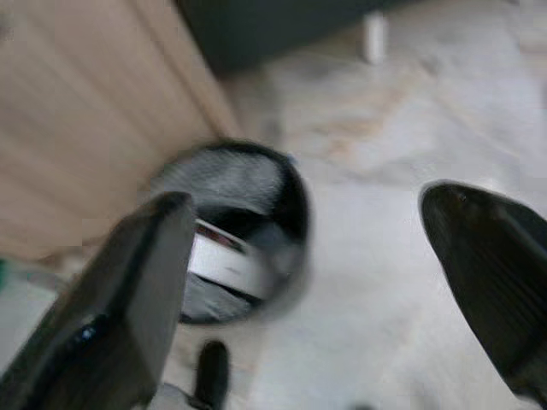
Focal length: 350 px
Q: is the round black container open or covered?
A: open at the top
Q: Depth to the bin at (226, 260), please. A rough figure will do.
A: about 59 centimetres
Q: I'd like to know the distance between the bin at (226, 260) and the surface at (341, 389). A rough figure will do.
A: about 31 centimetres
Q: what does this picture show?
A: a blurry view down past two dark gripper fingers at a round black bin with stuff in it, standing on a pale marbled floor.
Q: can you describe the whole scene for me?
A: the camera looks down between two dark gripper fingers at a pale, marble-like floor. a round black bin holding greyish stuff and a white boxy item sits next to a light wood-look panel. there's a dark surface at the top with a small white upright thing near it, and the whole shot is quite blurry.
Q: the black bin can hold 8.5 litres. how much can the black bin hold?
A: it can hold 8.5 litres.
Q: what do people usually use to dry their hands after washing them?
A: a towel
